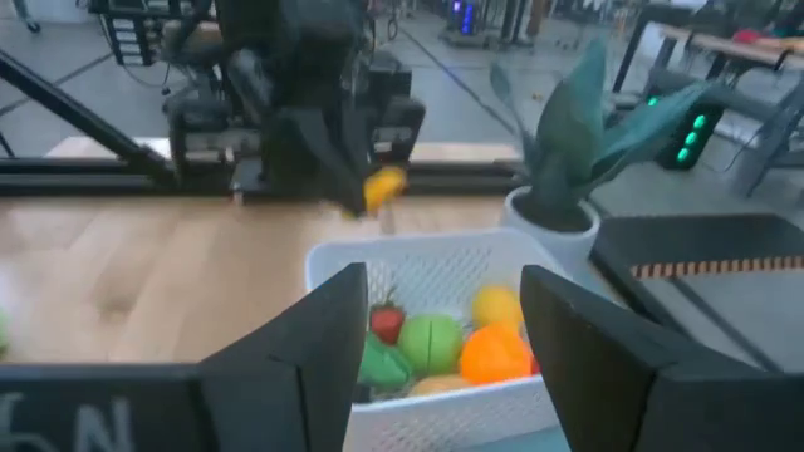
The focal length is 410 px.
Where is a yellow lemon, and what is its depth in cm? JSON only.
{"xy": [495, 306], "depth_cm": 34.7}
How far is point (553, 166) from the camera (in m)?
0.370
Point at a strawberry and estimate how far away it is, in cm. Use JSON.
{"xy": [386, 320], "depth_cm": 33.3}
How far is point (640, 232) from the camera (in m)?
2.084
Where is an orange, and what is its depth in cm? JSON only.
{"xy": [495, 355], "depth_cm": 29.6}
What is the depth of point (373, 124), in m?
0.299
